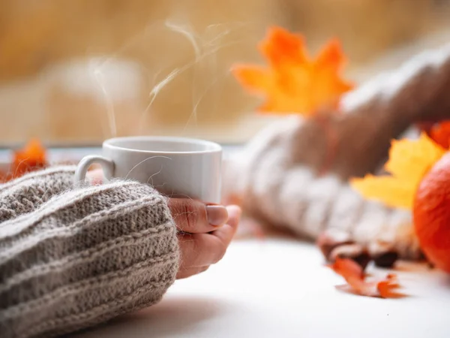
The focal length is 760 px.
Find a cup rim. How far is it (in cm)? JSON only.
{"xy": [172, 139], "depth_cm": 56.8}
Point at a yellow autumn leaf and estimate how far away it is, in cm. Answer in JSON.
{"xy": [401, 173], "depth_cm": 63.1}
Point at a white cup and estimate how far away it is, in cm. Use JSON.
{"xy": [163, 164], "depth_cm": 51.0}
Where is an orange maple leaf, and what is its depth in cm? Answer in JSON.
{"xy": [295, 74], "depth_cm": 73.6}
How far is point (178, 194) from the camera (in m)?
0.521
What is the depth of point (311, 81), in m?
0.738
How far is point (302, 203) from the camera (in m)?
0.703
